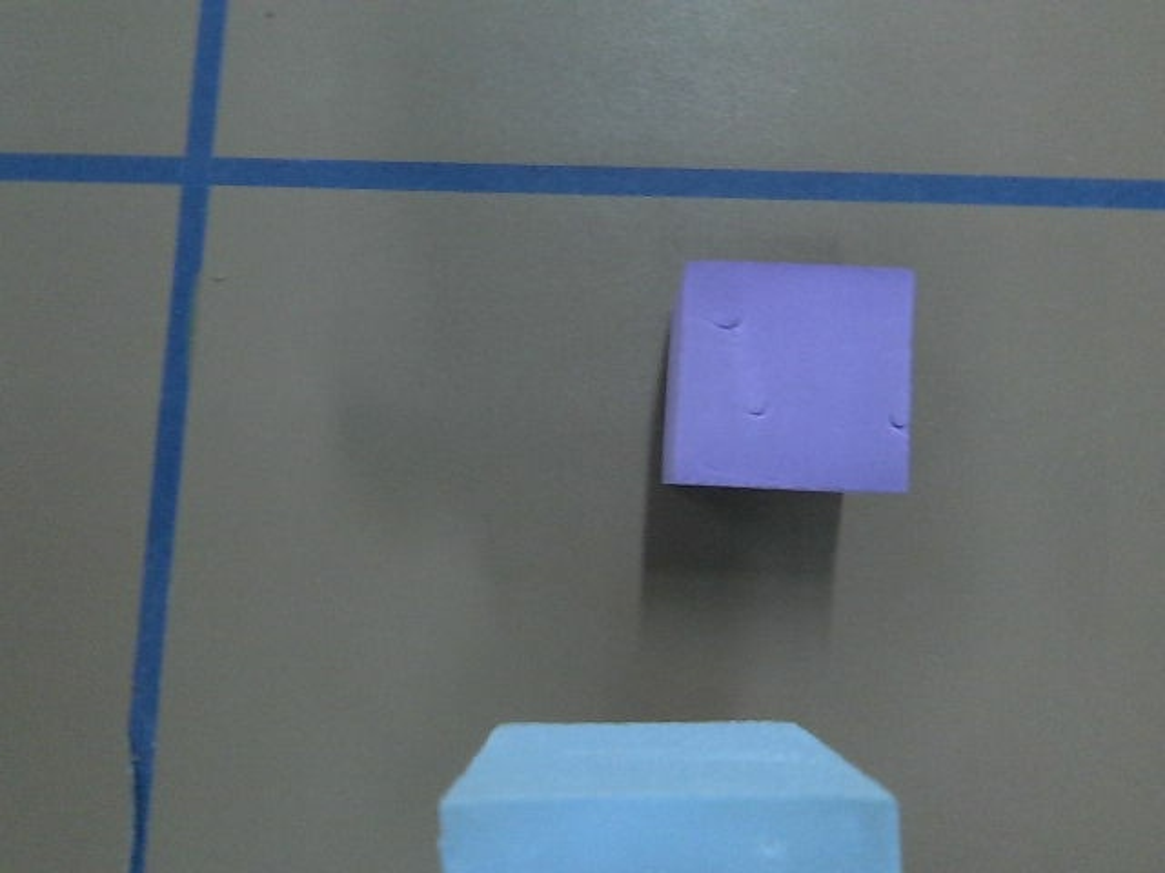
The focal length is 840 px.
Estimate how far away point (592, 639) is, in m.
0.279
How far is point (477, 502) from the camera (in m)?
0.283
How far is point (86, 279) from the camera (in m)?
0.293
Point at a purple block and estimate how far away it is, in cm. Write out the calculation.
Position in the image: (790, 353)
Edge pixels: (785, 487), (793, 264)
Size in pixels = sqrt((793 - 785)^2 + (487 - 264)^2) = 223 px
Real size ≈ 6.0 cm
Depth = focal length * real size / size in pixels = 840 * 6.0 / 223 = 22.6 cm
